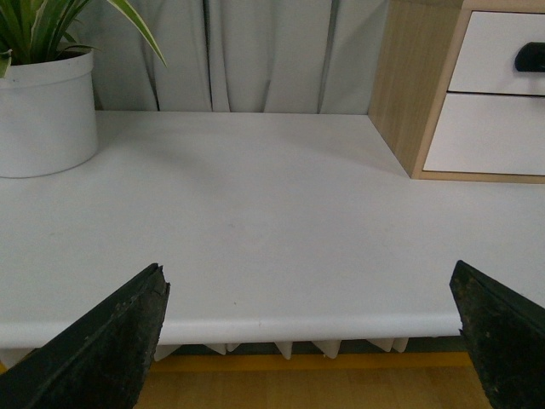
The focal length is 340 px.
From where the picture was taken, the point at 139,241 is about 335 millimetres away.
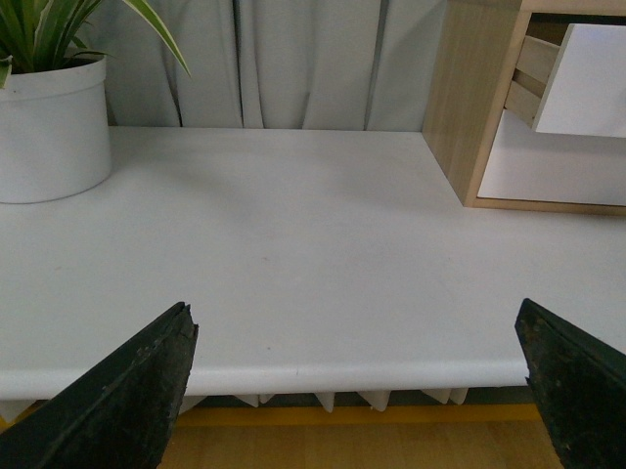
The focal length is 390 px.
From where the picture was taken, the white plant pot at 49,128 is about 391 millimetres away.
